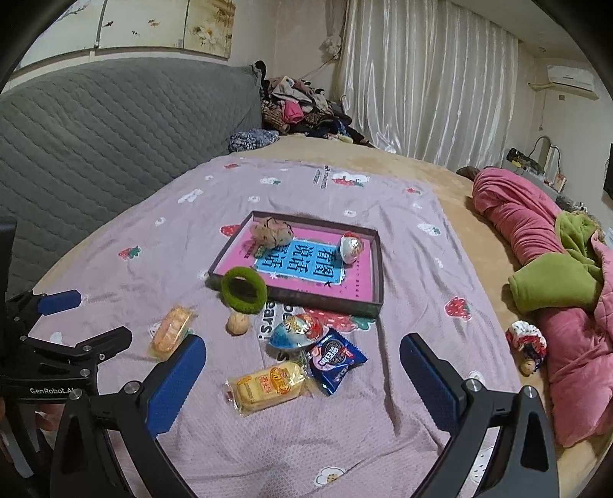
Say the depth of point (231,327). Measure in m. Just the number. 0.322
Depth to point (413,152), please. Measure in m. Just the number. 2.199
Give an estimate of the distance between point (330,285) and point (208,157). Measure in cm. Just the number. 100.1
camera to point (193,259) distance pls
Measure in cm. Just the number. 44.6
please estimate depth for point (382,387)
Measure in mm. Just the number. 268
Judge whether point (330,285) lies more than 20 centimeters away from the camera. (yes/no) Yes
